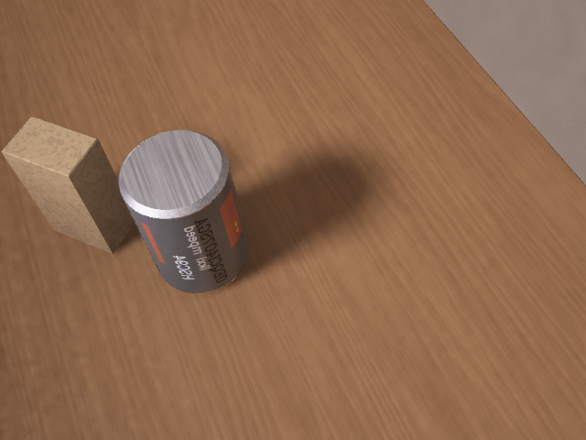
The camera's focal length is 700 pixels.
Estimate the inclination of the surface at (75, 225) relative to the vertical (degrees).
0
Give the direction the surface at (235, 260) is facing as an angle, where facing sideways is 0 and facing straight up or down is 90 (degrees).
0
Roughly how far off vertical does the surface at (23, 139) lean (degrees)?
90
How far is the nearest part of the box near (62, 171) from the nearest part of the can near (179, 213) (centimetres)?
3.0
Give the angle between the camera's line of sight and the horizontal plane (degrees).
56
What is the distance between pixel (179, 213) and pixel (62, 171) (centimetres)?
9.5
